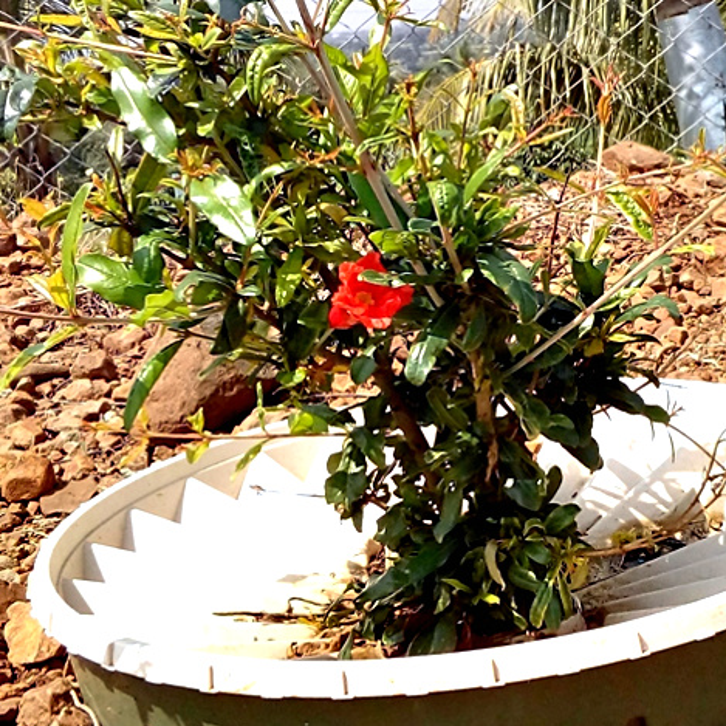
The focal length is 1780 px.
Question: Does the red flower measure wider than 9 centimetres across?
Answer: no

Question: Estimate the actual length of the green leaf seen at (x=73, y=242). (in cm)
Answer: 6.7 centimetres

